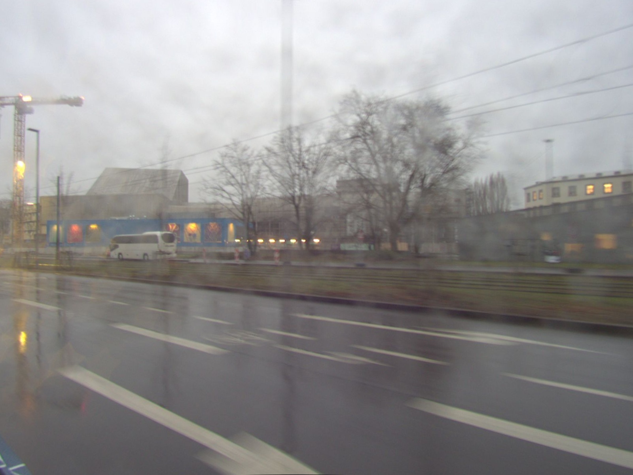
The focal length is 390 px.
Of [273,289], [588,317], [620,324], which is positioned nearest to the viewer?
[620,324]

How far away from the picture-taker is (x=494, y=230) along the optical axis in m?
39.2

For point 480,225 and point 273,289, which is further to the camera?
point 480,225

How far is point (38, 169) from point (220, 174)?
24909mm

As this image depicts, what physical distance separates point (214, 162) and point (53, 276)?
30.9 metres

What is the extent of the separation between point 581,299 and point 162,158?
15259mm

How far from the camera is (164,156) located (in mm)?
16358

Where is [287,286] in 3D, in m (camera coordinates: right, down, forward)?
(-0.97, 1.56, 12.89)

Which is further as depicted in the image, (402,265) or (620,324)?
(402,265)

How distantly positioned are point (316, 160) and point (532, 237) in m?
25.9

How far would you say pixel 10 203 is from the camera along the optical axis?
86.1 ft

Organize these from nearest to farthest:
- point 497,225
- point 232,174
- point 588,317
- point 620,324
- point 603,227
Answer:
point 620,324
point 588,317
point 603,227
point 497,225
point 232,174

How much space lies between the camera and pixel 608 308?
25.4 feet

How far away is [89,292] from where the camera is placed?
481 inches

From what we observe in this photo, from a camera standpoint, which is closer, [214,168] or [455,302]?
[455,302]

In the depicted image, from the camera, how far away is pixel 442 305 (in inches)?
331

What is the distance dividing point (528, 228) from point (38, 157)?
39.7 m

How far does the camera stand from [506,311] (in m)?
7.63

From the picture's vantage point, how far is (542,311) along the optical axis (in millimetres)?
7616

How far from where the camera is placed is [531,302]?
9.26 meters

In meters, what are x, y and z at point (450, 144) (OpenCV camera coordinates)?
(3.11, -2.11, 9.41)

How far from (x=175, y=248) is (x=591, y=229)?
43.8 meters

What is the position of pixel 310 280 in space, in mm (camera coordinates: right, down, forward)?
(-260, 1606, 15270)
